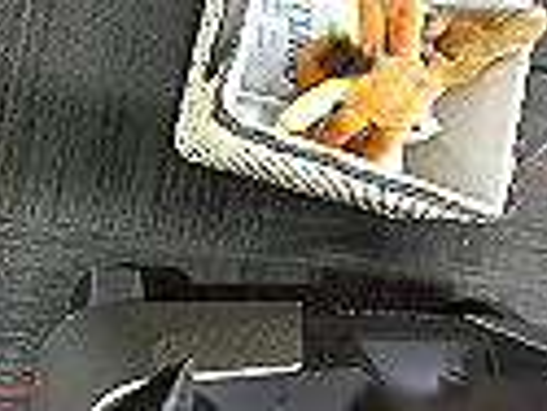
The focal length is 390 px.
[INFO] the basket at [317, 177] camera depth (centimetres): 45.1
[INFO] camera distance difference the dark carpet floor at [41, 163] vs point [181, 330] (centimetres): 14.3
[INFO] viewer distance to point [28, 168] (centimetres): 41.6
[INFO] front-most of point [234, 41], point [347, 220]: point [234, 41]
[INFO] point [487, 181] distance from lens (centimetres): 51.2
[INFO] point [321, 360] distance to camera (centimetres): 29.1
